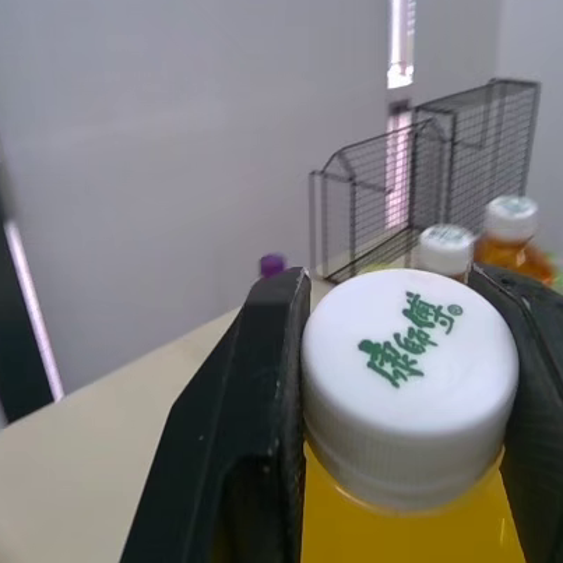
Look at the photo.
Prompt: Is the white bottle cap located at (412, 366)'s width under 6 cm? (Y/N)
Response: Y

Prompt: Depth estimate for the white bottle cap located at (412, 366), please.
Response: 7 cm

